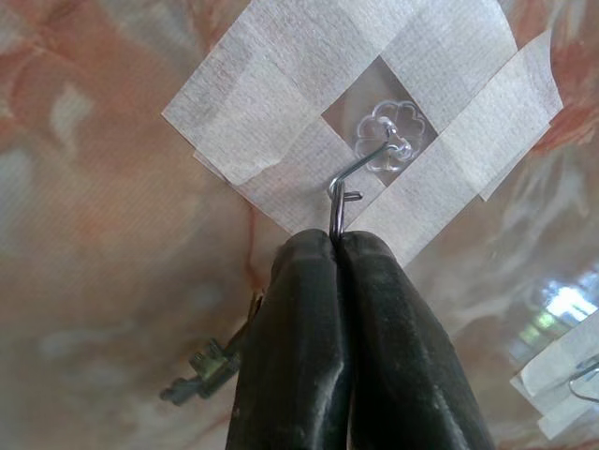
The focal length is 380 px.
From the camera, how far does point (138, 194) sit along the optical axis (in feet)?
0.345

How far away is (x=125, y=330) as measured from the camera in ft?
0.417

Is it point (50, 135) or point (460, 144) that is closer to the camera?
point (50, 135)

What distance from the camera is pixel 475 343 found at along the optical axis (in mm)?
188

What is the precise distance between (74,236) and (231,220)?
0.044 m

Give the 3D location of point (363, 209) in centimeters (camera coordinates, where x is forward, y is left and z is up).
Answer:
(12.8, -2.2, 0.4)

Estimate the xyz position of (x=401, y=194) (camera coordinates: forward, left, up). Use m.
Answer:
(0.128, -0.035, 0.009)

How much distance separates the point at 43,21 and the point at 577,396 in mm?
329

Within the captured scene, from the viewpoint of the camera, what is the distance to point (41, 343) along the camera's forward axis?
4.77 inches

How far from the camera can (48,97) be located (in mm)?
89

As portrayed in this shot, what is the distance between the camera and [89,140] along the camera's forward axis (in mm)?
95

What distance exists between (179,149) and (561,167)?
0.453 ft

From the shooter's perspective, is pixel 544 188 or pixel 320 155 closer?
pixel 320 155

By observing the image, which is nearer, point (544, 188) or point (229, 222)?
point (229, 222)

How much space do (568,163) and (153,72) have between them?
0.486 feet

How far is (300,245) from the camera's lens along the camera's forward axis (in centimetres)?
9.5

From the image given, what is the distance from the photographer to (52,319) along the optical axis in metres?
0.118
